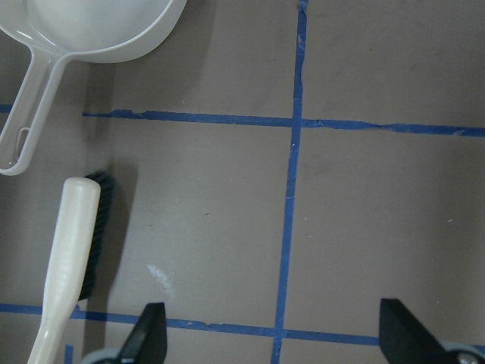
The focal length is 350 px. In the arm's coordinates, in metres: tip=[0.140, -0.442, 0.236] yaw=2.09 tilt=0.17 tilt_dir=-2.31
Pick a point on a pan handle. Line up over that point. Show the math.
Pan handle: pixel (20, 133)
Spot straight below the gripper: (267, 243)
Error right in the image ≈ -0.234 m
Error up in the image ≈ 0.117 m
Image right, in the arm's axes = (cos(yaw), sin(yaw)) = (cos(2.09), sin(2.09)) = (-0.496, 0.868)
Image up, in the arm's axes = (-sin(yaw), cos(yaw)) = (-0.868, -0.496)
Move = error right * image right + error up * image up = -0.234 * (-0.496, 0.868) + 0.117 * (-0.868, -0.496) = (0.015, -0.261) m
New position = tip + move = (0.140, -0.442) + (0.015, -0.261) = (0.155, -0.703) m
Distance to move = sqrt(0.015^2 + (-0.261)^2) = 0.261 m
Already lined up (within 0.02 m)? 0.261 >= 0.02, so no
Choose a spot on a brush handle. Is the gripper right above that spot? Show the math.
Brush handle: pixel (76, 219)
Spot straight below the gripper: (267, 243)
Error right in the image ≈ -0.193 m
Error up in the image ≈ 0.033 m
Image right, in the arm's axes = (cos(yaw), sin(yaw)) = (cos(2.09), sin(2.09)) = (-0.496, 0.868)
Image up, in the arm's axes = (-sin(yaw), cos(yaw)) = (-0.868, -0.496)
Move = error right * image right + error up * image up = -0.193 * (-0.496, 0.868) + 0.033 * (-0.868, -0.496) = (0.067, -0.184) m
New position = tip + move = (0.140, -0.442) + (0.067, -0.184) = (0.207, -0.626) m
Distance to move = sqrt(0.067^2 + (-0.184)^2) = 0.196 m
Lined up (within 0.02 m)? 0.196 >= 0.02, so no
